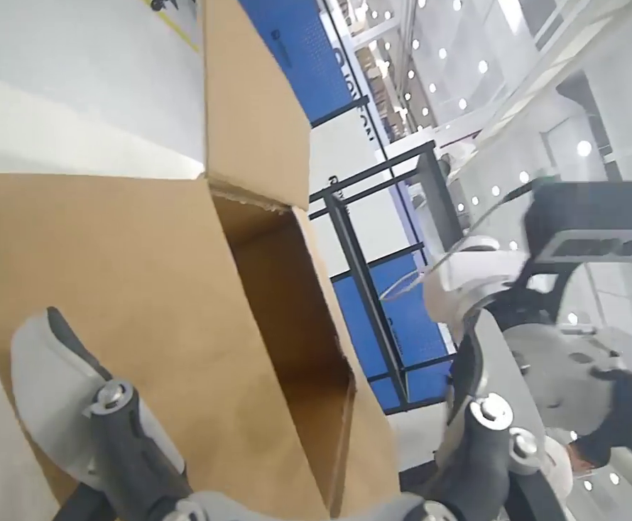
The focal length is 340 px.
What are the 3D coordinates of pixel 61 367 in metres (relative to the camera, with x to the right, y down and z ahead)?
(-0.062, 0.026, 0.077)

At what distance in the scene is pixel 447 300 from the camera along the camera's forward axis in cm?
31.5

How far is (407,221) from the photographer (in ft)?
10.590

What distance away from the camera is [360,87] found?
3.201 metres

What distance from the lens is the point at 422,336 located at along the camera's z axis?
128.15 inches

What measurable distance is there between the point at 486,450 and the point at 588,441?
0.582 ft

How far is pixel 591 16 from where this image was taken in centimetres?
381.2

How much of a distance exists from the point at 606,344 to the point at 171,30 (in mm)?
3079

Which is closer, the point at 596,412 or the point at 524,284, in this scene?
the point at 596,412

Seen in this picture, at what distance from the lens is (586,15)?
3.846 metres

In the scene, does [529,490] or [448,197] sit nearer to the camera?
[529,490]

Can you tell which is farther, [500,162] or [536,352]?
[500,162]

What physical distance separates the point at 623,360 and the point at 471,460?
7.29 inches

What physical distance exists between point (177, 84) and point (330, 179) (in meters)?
1.508

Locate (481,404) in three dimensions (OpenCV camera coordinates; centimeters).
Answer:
(4.1, 3.5, 8.0)

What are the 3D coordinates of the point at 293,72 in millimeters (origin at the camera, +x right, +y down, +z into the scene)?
(-204, -1703, 3240)

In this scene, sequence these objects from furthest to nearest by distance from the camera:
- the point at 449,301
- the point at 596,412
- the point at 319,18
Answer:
the point at 319,18
the point at 449,301
the point at 596,412

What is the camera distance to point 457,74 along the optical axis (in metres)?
5.478

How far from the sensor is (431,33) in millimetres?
5388

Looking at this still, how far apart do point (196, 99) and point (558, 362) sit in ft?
9.023

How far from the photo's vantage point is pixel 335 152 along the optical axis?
10.731 feet

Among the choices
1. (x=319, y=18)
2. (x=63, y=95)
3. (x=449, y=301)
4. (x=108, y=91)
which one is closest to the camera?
(x=449, y=301)

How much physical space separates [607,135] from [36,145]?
625.1 cm
